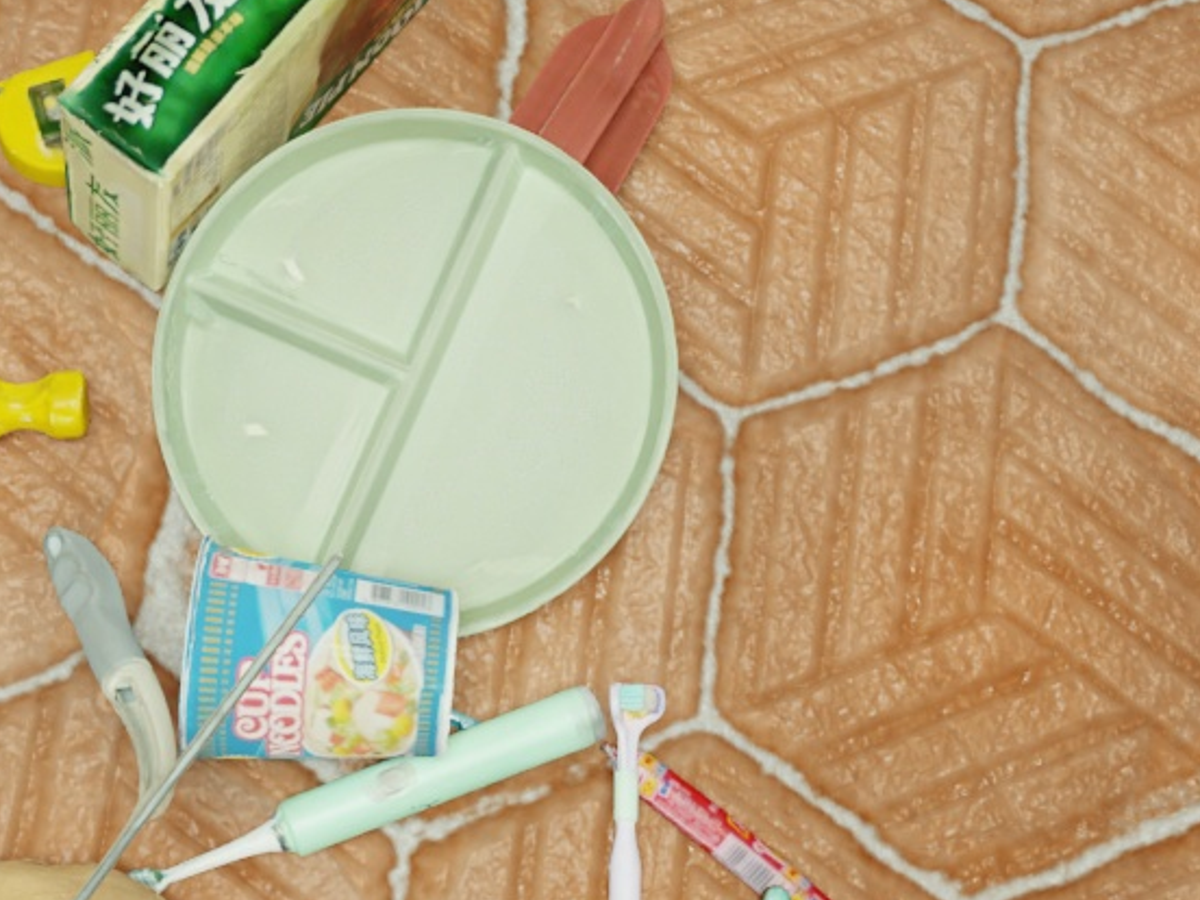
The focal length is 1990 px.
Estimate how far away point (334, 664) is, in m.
0.78
